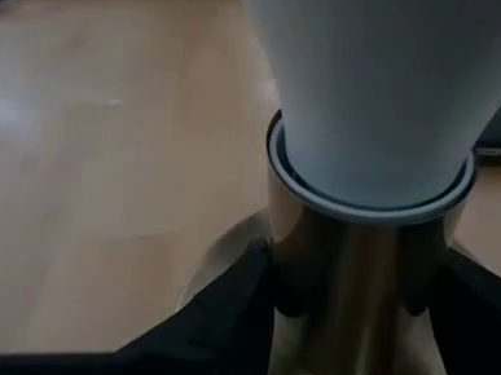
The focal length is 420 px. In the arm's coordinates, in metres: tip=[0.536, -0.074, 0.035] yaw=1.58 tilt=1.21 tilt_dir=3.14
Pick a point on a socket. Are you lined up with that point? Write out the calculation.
Socket: at (356, 304)
Where the gripper would land if lowered vertically: (342, 330)
Error right in the image ≈ -0.001 m
Error up in the image ≈ -0.022 m (measured parallel to the ground, though from here the point appears above the landing spot)
Image right, in the arm's axes = (cos(yaw), sin(yaw)) = (cos(1.58), sin(1.58)) = (-0.009, 1.000)
Image up, in the arm's axes = (-sin(yaw), cos(yaw)) = (-1.000, -0.009)
Move = error right * image right + error up * image up = -0.001 * (-0.009, 1.000) + (-0.022) * (-1.000, -0.009) = (0.022, -0.001) m
New position = tip + move = (0.536, -0.074) + (0.022, -0.001) = (0.558, -0.075) m
Distance to move = sqrt(0.022^2 + (-0.001)^2) = 0.022 m
Lined up (within 0.02 m)? 0.022 >= 0.02, so no
